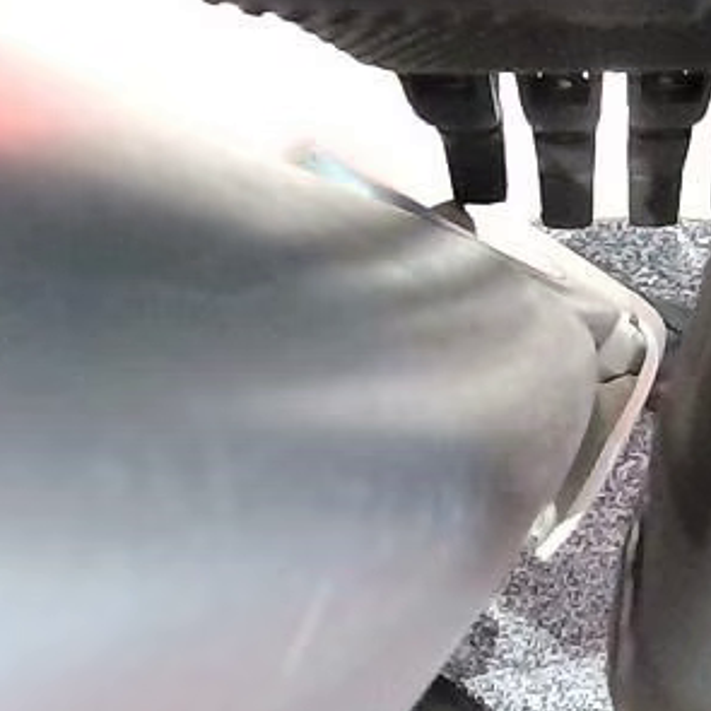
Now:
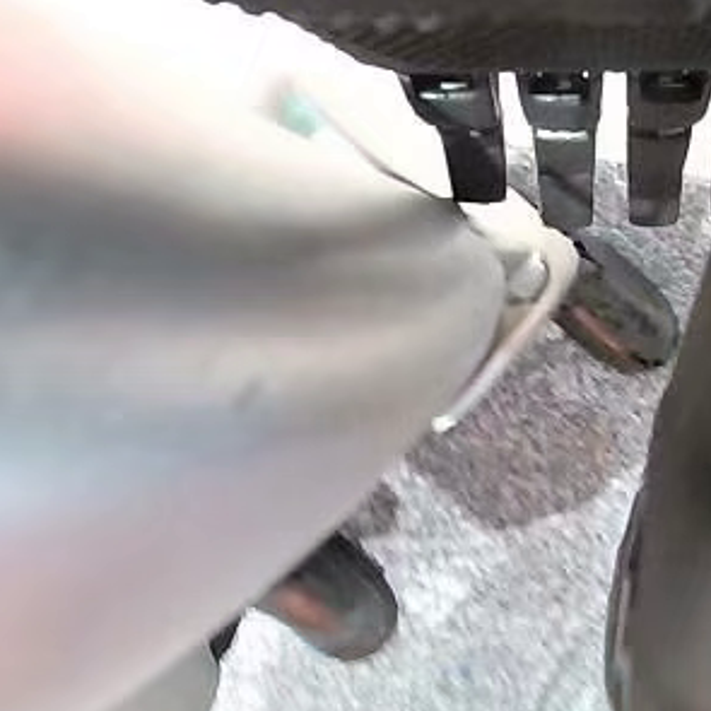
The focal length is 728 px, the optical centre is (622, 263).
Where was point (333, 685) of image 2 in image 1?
out of view
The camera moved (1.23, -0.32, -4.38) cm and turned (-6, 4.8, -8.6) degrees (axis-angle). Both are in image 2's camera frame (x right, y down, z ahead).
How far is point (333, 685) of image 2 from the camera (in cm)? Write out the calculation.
Match in image 1: out of view, so can't triangulate
Depth by eye ≈ 59.5 cm
